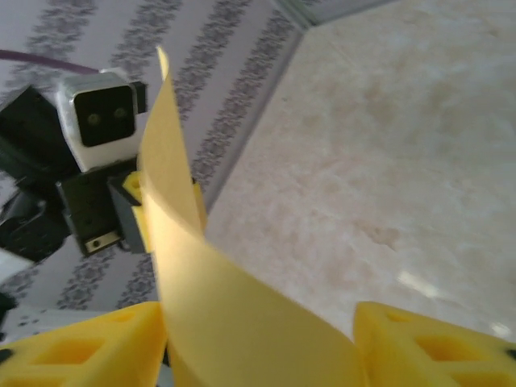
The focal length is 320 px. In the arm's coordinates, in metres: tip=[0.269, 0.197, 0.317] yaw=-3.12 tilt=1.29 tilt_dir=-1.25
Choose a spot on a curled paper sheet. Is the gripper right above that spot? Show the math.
Curled paper sheet: pixel (287, 352)
Spot straight below the gripper: below the image
Error right in the image ≈ 0.015 m
Error up in the image ≈ -0.014 m, ignoring height (the point only appears above the landing spot because of the viewpoint)
Image right, in the arm's axes = (cos(yaw), sin(yaw)) = (cos(-3.12), sin(-3.12)) = (-1.000, -0.022)
Image up, in the arm's axes = (-sin(yaw), cos(yaw)) = (0.022, -1.000)
Move = error right * image right + error up * image up = 0.015 * (-1.000, -0.022) + (-0.014) * (0.022, -1.000) = (-0.015, 0.014) m
New position = tip + move = (0.269, 0.197) + (-0.015, 0.014) = (0.254, 0.211) m
Distance to move = sqrt((-0.015)^2 + 0.014^2) = 0.021 m
Lined up (within 0.02 m)? 0.021 >= 0.02, so no
